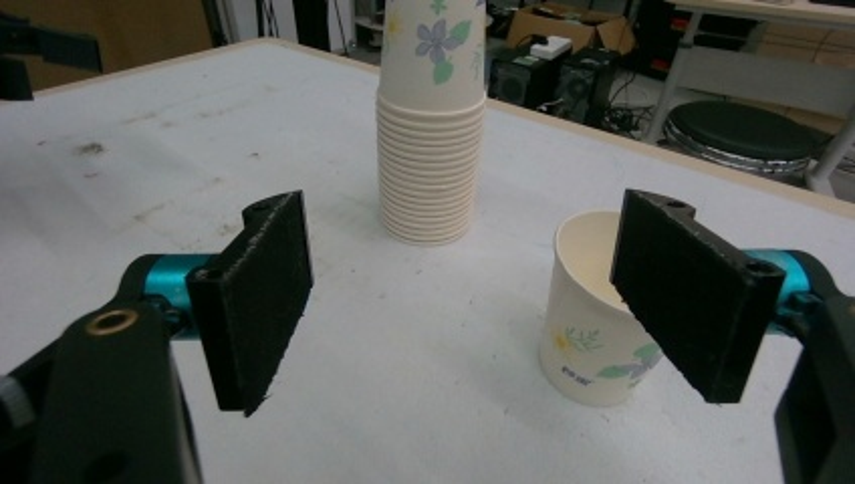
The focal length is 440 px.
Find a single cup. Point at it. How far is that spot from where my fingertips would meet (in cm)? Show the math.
Where the fingertips would meet: at (461, 266), depth ≈ 11.2 cm
Single cup: at (589, 323), depth ≈ 18.6 cm
Ahead = object depth - fingertip depth = 18.6 - 11.2 = 7.4 cm
Right of the fingertips ≈ 6.0 cm
Down from the fingertips ≈ 2.9 cm
Straight-line distance = sqrt(ahead^2 + right^2 + down^2) = sqrt(7.4^2 + 6.0^2 + 2.9^2) = 10.0 cm
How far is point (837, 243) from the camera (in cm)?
33.9
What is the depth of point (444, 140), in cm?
27.0
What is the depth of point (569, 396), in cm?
22.6
